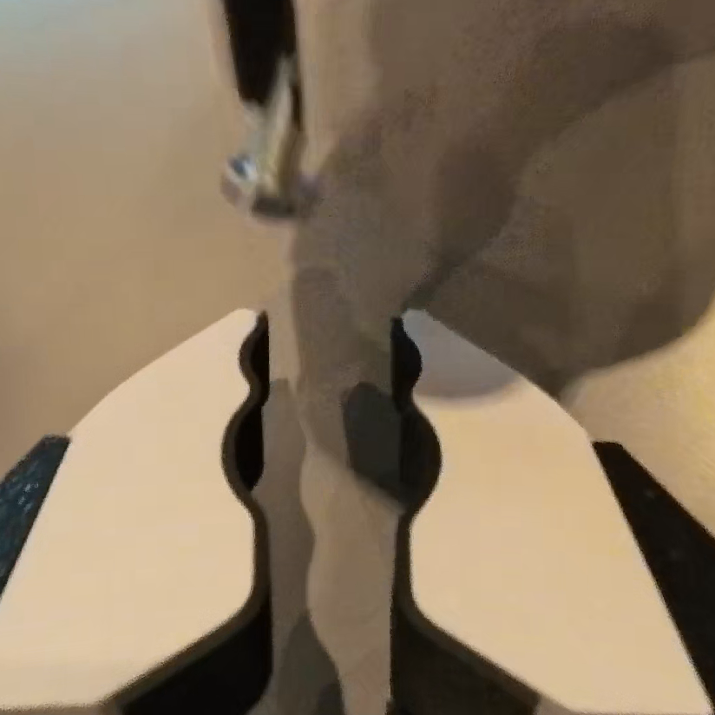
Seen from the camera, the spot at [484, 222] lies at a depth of 6.2 in.
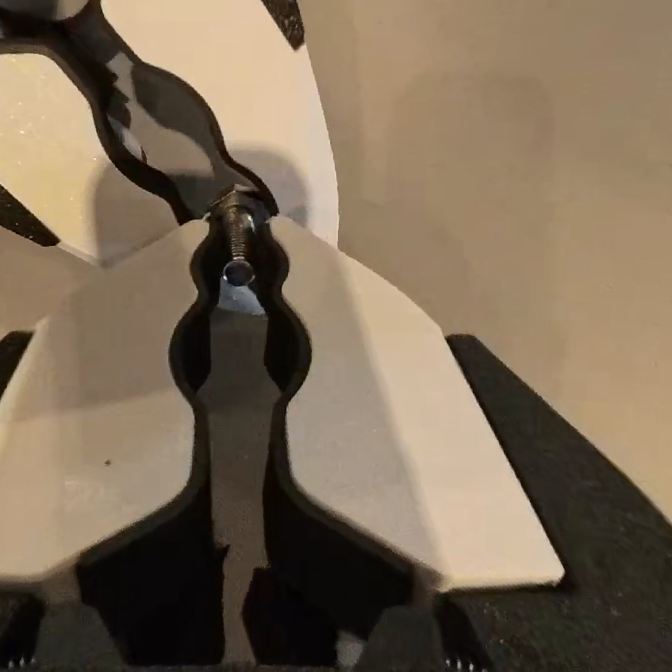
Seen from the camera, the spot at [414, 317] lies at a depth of 4.0 in.
